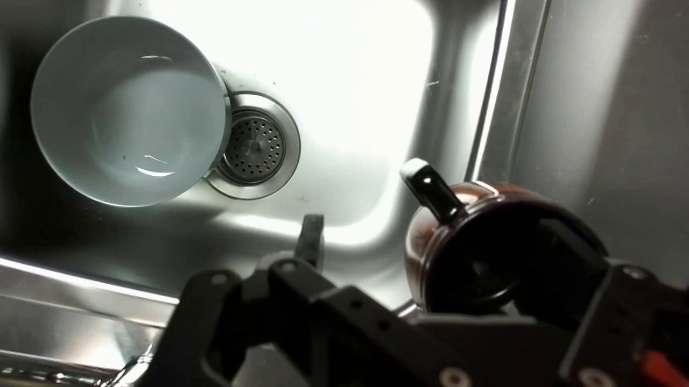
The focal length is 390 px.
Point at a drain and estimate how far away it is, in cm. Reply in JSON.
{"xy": [259, 162], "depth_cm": 43.9}
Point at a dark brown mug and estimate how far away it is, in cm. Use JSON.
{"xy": [477, 218], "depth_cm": 19.0}
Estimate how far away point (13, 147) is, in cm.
36.7
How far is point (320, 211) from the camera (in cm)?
44.1
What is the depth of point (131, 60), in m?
0.413
